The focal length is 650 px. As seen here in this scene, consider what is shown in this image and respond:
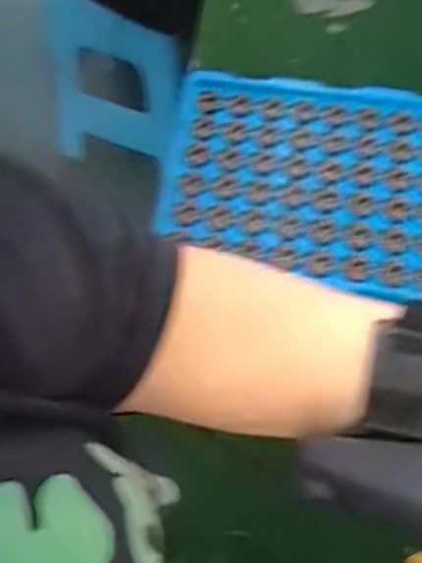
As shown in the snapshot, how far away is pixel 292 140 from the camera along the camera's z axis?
77.7cm

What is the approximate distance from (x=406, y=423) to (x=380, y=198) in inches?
19.46

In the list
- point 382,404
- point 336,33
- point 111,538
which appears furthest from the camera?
point 336,33

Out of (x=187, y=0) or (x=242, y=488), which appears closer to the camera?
(x=242, y=488)

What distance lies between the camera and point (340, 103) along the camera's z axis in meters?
0.793

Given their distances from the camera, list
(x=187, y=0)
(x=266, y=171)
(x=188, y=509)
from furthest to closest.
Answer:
(x=187, y=0) > (x=266, y=171) > (x=188, y=509)

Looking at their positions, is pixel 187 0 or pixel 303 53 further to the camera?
pixel 187 0

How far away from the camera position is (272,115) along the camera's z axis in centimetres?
78.7

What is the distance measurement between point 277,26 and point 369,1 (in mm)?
134

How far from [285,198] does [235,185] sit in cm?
5.9

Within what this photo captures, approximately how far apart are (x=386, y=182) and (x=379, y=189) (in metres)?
0.012

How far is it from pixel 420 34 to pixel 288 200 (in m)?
0.314

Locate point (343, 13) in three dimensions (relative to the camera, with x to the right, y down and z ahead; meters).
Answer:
(0.175, -0.356, 0.865)

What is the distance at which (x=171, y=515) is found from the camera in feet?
1.934

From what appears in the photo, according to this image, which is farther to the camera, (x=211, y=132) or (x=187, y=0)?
(x=187, y=0)

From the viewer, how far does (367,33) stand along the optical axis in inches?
33.46

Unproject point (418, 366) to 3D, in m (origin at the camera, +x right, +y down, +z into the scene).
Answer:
(0.086, 0.035, 0.277)

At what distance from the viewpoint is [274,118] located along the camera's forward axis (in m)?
0.784

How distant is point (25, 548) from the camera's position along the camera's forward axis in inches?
8.33

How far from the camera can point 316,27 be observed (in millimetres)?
848

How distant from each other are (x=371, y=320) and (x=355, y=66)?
60.5 cm

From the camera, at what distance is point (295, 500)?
23.62 inches

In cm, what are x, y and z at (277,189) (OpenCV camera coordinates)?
(7.5, -10.6, 74.6)
